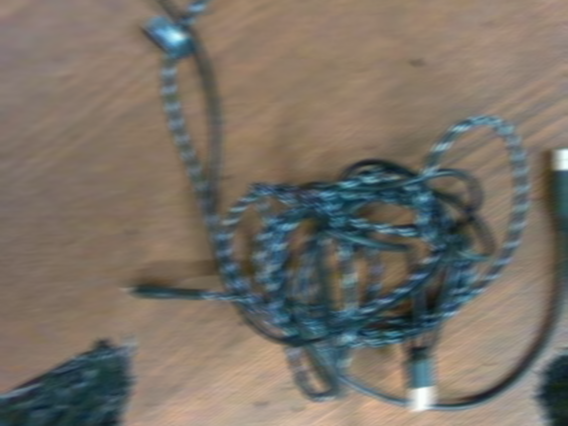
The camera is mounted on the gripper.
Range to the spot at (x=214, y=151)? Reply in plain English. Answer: Judging by eye, the spot at (x=214, y=151) is 29.7 centimetres from the camera.
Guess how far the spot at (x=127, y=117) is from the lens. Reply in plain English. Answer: The estimated depth of the spot at (x=127, y=117) from the camera is 31.0 centimetres.
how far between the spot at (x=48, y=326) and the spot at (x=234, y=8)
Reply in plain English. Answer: Measured point to point, the spot at (x=48, y=326) and the spot at (x=234, y=8) are 24.3 centimetres apart.
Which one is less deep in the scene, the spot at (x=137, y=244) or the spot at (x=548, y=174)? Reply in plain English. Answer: Of the spot at (x=137, y=244) and the spot at (x=548, y=174), the camera is closer to the spot at (x=548, y=174).
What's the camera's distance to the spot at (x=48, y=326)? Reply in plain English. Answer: The distance from the camera to the spot at (x=48, y=326) is 31.5 centimetres.
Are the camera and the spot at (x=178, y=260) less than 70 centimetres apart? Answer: Yes
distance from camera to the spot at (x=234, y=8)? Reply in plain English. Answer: Relative to the camera, the spot at (x=234, y=8) sits at a depth of 29.9 centimetres.
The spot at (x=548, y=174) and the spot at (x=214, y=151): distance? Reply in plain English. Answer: A straight line from the spot at (x=548, y=174) to the spot at (x=214, y=151) would be 21.2 centimetres long.
